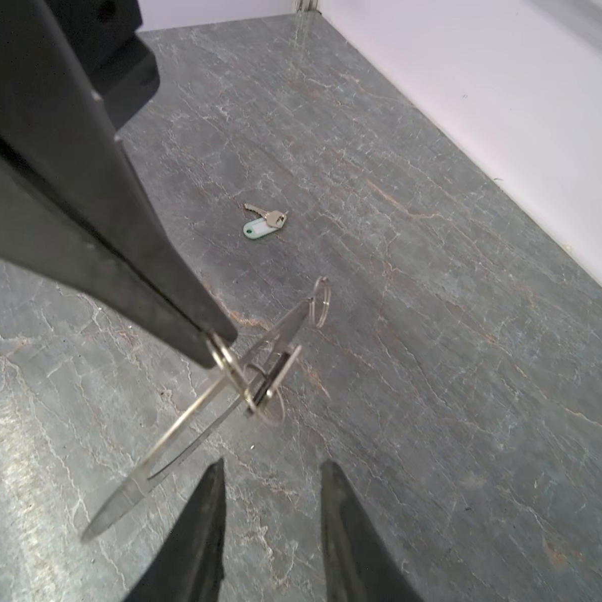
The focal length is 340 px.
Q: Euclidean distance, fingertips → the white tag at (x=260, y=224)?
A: Close to 32.3 centimetres.
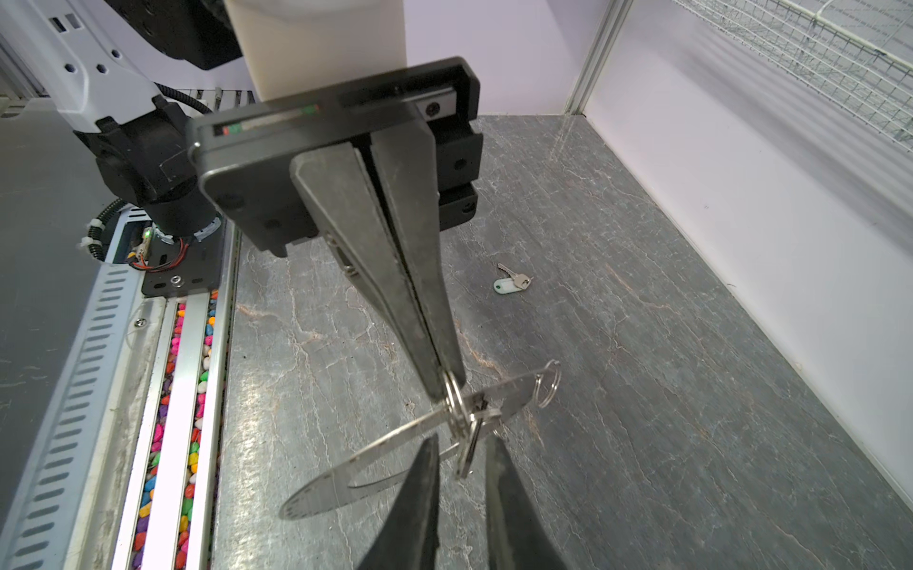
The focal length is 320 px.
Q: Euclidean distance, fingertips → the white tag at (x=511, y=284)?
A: Close to 36.3 centimetres.
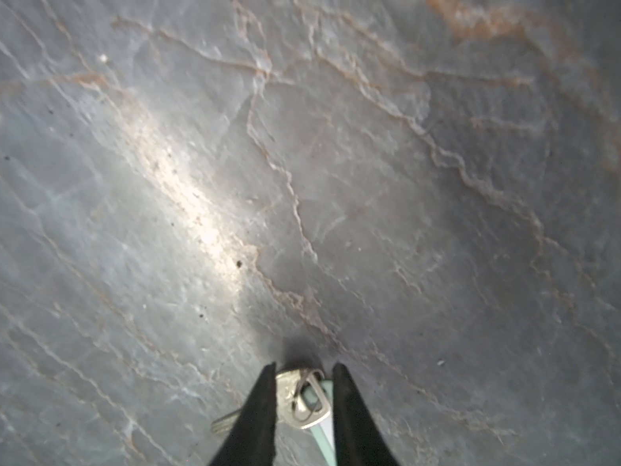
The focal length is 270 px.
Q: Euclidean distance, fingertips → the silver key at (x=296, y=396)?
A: Close to 1.6 centimetres.
